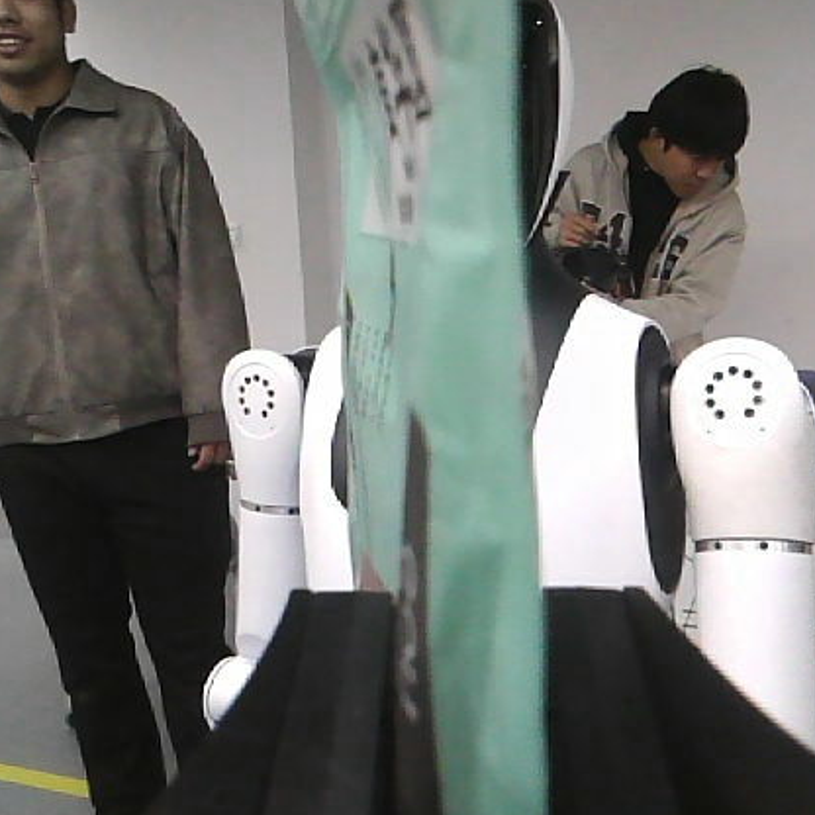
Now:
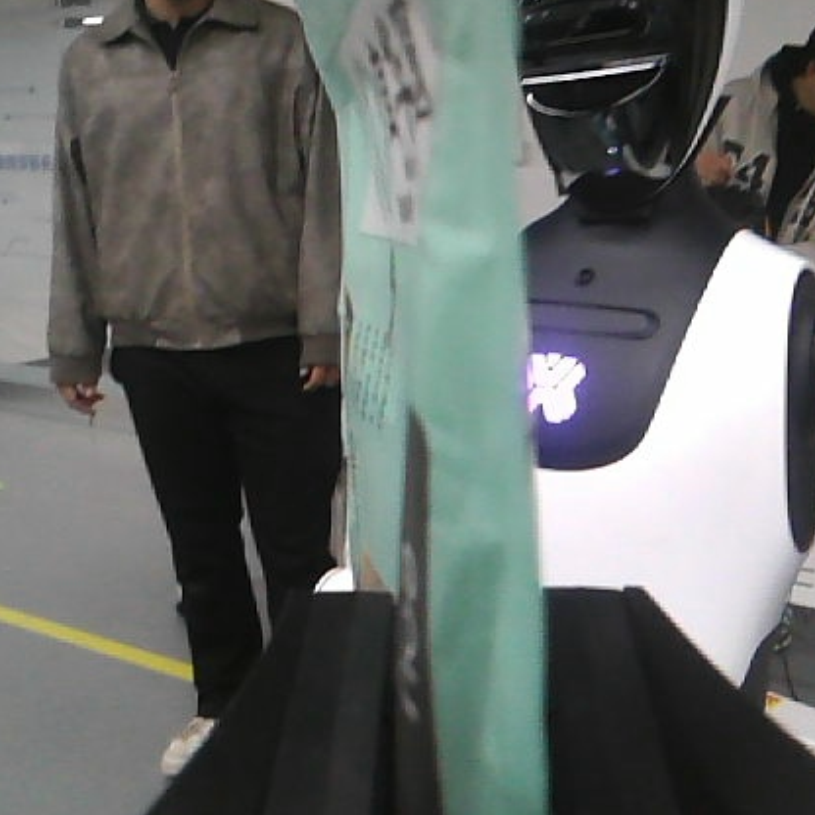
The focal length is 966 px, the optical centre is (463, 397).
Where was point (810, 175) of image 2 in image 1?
[664, 231]
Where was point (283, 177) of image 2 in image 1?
[153, 258]
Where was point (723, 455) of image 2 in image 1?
[586, 505]
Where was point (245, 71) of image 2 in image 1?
[107, 156]
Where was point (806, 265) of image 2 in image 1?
[649, 322]
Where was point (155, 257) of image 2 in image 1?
[24, 350]
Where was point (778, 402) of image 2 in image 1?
[632, 451]
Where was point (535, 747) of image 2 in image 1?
on the gripper
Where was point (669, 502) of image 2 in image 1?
hidden
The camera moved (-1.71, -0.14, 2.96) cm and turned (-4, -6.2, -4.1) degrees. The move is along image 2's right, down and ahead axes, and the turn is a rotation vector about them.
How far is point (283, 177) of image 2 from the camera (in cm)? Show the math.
Same point in image 1: (153, 258)
Lens distortion: small
Corrected for the turn = (153, 258) rotated by (4, 6.2, 4.1) degrees = (274, 175)
Disparity in x = 274 - 283 = -9 px, too small to triangulate
Estimated depth ~ 179.2 cm
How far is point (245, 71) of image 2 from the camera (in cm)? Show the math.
Same point in image 1: (107, 156)
Lens distortion: small
Corrected for the turn = (107, 156) rotated by (4, 6.2, 4.1) degrees = (236, 71)
Disparity in x = 236 - 245 = -9 px, too small to triangulate
Estimated depth ~ 170.6 cm
